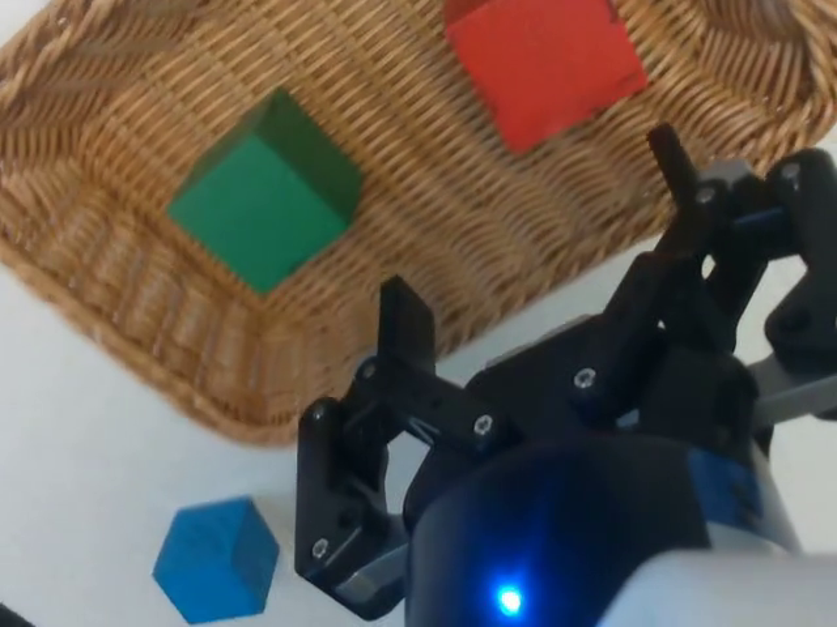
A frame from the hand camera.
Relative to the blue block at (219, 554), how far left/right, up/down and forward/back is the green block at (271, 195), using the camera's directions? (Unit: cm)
Right 5.9cm, then up 17.5cm, then back 16.1cm.

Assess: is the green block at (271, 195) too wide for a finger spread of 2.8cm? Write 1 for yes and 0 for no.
1

